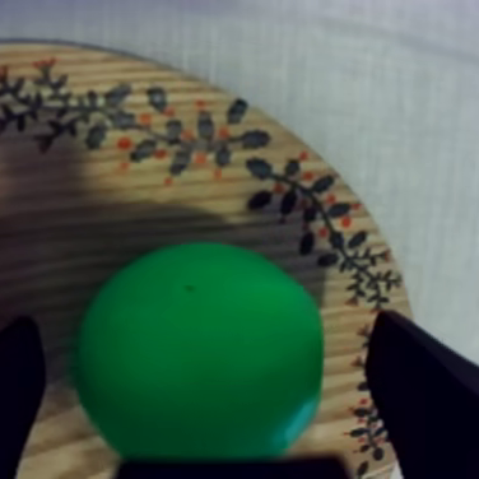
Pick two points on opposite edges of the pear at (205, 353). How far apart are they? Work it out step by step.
Actual size ≈ 6.2 cm
Opposite edges: (74, 353), (322, 353)
Size in pixels = 322 - 74 = 248 px
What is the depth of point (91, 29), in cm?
13.2
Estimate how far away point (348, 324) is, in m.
0.181
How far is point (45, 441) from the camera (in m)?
0.167
